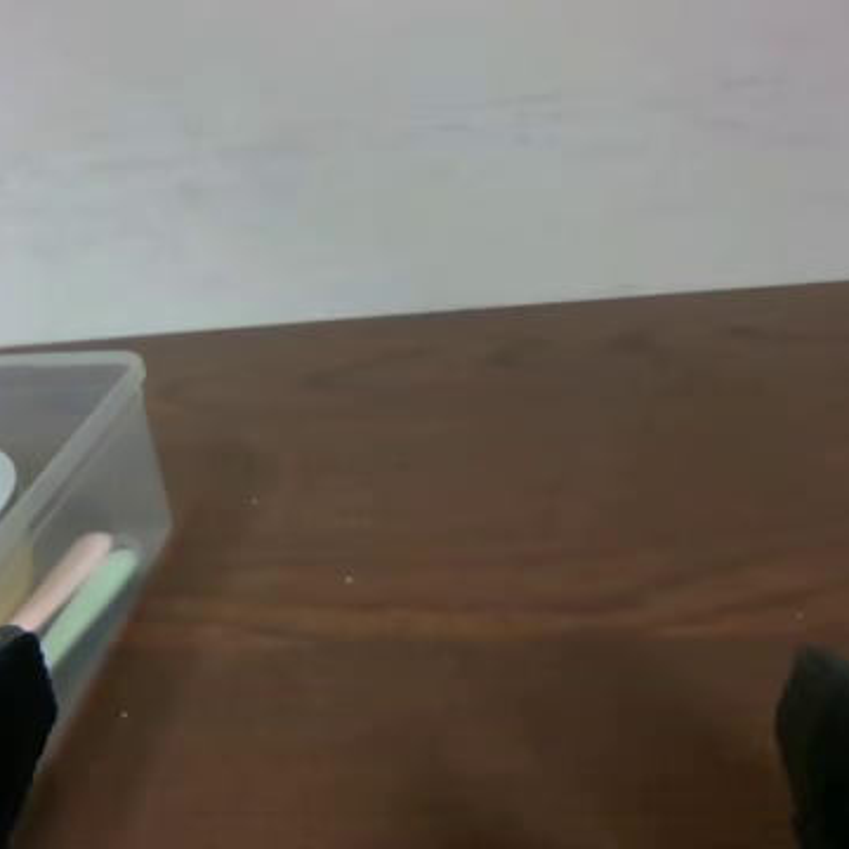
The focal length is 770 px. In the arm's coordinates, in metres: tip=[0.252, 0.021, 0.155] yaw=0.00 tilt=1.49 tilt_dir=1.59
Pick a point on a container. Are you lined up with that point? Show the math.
Container: at (41, 404)
Spot straight below the gripper: below the picture
Gap right in the picture ≈ -0.203 m
Gap up in the picture ≈ 0.273 m
Picture right, in the arm's axes = (cos(yaw), sin(yaw)) = (cos(0.00), sin(0.00)) = (1.000, 0.000)
Picture up, in the arm's axes = (-sin(yaw), cos(yaw)) = (0.000, 1.000)
Move = gap right × picture right + gap up × picture up = -0.203 × (1.000, 0.000) + 0.273 × (0.000, 1.000) = (-0.203, 0.273) m
Target = tip + move = (0.252, 0.021) + (-0.203, 0.273) = (0.049, 0.294) m
Distance to move = √((-0.203)² + 0.273²) = 0.340 m
Lined up (within 0.02 m)? 0.340 ≥ 0.02, so no
